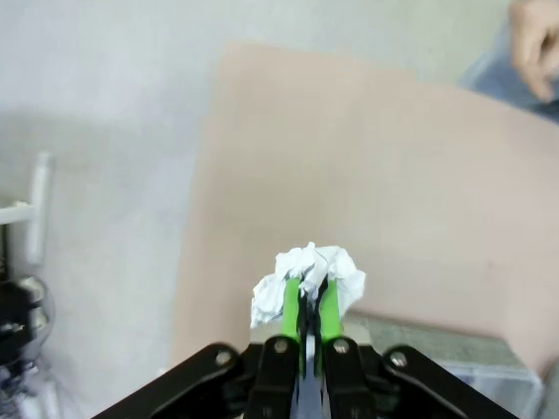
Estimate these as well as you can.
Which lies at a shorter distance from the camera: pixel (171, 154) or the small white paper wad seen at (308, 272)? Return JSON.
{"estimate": "small white paper wad seen at (308, 272)"}
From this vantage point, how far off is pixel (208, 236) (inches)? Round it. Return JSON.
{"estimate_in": 14}
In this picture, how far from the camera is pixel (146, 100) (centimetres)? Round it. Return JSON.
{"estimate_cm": 124}
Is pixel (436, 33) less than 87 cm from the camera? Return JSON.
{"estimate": false}
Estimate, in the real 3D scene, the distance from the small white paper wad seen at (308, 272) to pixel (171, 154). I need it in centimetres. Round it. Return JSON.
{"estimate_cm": 119}
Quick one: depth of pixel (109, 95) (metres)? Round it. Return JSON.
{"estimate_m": 1.26}
